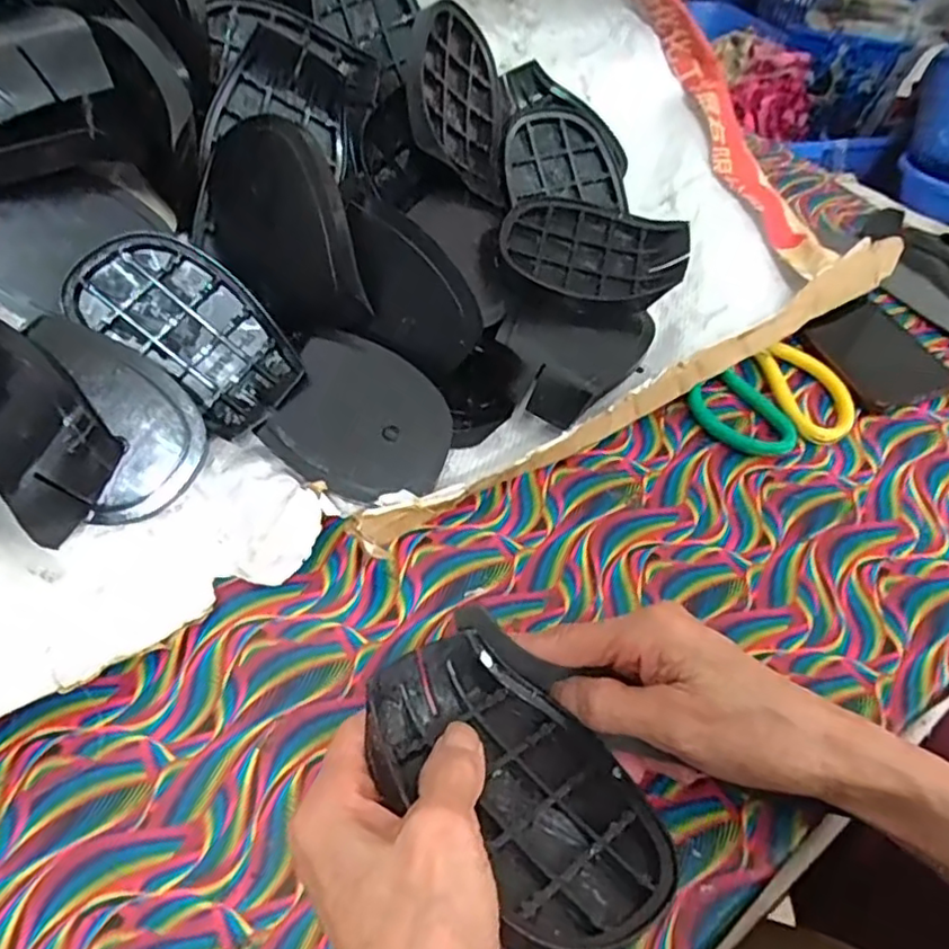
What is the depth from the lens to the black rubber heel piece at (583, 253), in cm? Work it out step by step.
Edge pixels: (498, 238), (684, 275)
Real span across the line of sight ≈ 13.0 cm
Apparent span = √((684 - 498)² + (275 - 238)²) = 190 px
Focal length ≈ 700 px
Distance = focal length × real span / apparent span = 700 × 13.0 / 190 = 47.9 cm
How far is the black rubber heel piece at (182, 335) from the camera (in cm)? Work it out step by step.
Edge pixels: (92, 251), (282, 403)
Real span across the line of sight ≈ 13.8 cm
Apparent span = √((282 - 92)² + (403 - 251)²) = 243 px
Distance = focal length × real span / apparent span = 700 × 13.8 / 243 = 39.8 cm
